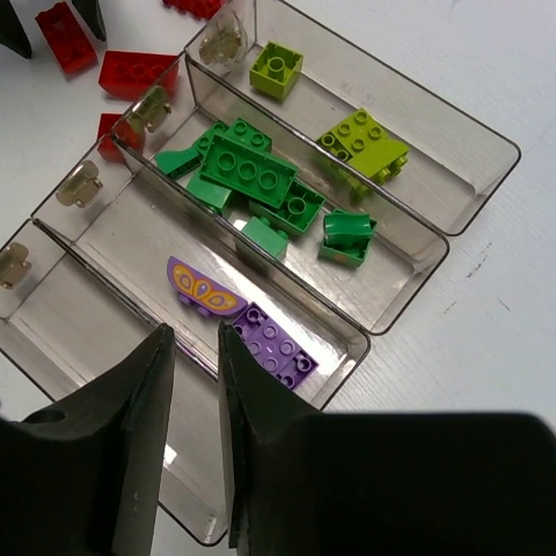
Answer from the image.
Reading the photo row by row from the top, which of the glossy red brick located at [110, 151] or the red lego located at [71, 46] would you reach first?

the red lego

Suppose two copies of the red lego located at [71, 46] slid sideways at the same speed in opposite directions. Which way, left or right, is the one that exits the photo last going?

right

